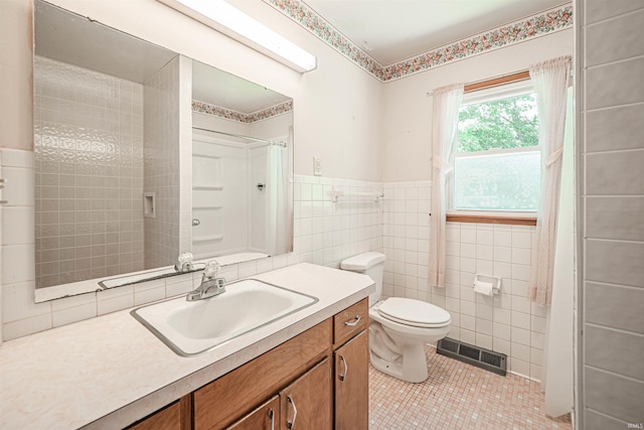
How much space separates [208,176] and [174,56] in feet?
1.68

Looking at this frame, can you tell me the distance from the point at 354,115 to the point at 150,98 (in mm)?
1490

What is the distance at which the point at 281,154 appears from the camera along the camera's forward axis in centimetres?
156

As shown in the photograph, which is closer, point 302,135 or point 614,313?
point 614,313

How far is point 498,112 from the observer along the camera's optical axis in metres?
2.03

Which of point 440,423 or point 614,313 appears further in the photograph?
point 440,423

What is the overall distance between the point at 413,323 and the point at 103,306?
5.17ft

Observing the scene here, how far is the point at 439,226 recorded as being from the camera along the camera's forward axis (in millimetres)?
2145

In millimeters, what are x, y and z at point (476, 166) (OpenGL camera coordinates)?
(1222, 382, -2117)

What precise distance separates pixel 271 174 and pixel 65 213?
2.87ft

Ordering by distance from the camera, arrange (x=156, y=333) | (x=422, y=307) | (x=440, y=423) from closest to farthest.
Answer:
(x=156, y=333), (x=440, y=423), (x=422, y=307)

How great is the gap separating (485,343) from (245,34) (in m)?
2.58

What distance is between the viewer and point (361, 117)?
2248mm

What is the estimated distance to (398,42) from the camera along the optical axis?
2104 mm

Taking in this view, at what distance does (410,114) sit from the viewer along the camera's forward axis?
7.71 ft

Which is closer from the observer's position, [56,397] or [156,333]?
[56,397]

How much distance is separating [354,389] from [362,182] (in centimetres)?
151

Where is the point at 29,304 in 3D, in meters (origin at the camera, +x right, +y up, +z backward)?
(-0.88, -0.27, -0.80)

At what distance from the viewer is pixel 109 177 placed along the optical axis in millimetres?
965

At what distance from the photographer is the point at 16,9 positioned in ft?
2.61

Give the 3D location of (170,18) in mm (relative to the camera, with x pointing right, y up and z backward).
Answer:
(-629, 815, -1111)

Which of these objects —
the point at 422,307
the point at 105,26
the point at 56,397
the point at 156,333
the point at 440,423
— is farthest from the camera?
the point at 422,307

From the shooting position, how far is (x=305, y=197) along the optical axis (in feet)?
5.65
